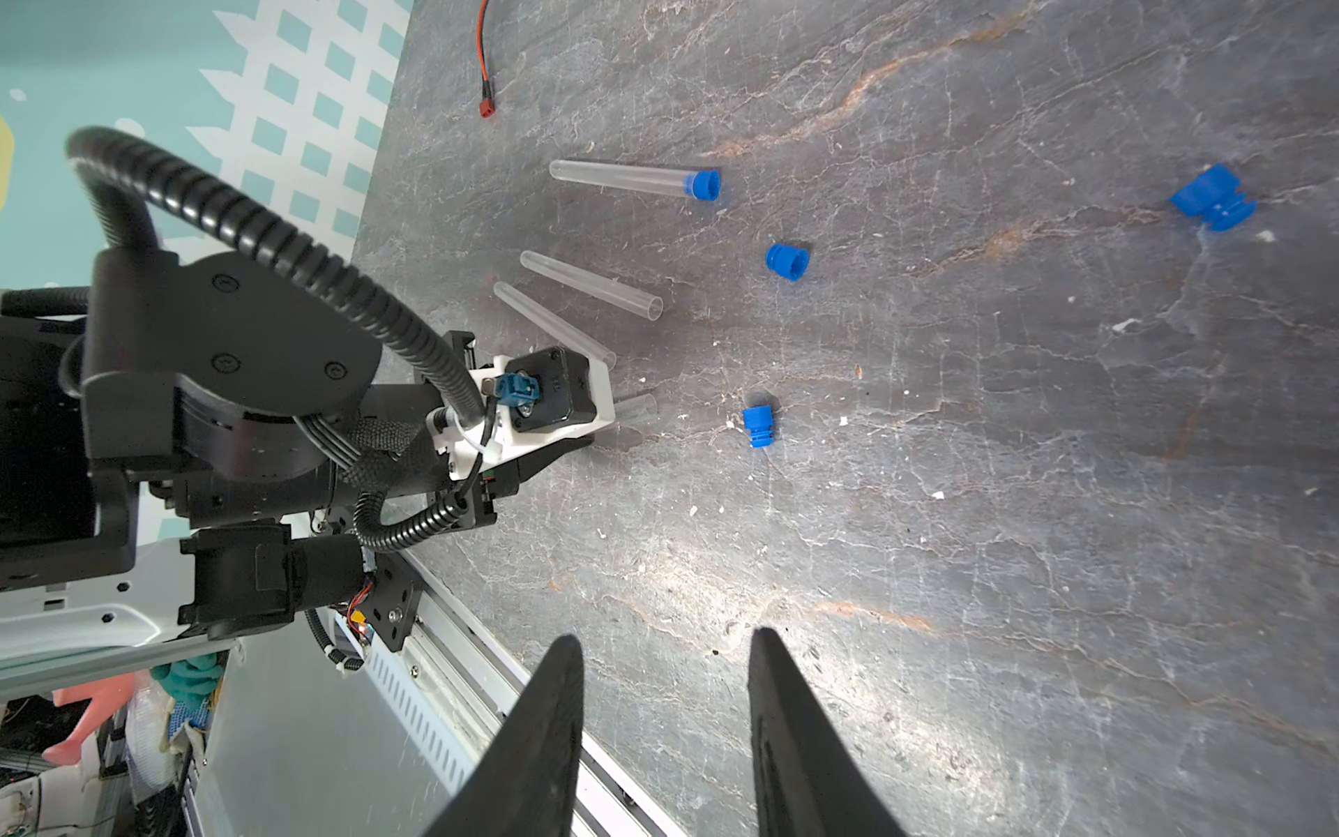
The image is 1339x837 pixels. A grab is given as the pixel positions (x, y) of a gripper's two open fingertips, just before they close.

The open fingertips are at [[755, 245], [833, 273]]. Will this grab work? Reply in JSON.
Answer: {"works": true}

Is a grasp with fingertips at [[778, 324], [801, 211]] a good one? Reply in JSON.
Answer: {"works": true}

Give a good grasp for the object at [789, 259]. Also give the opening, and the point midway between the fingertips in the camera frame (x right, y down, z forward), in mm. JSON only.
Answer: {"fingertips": [[773, 298], [803, 231]], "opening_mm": 37, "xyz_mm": [74, -74, 266]}

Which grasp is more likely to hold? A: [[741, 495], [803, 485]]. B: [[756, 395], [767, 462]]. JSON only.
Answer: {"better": "B", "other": "misses"}

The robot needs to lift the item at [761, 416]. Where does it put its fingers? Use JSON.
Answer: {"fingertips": [[734, 433], [794, 422]]}

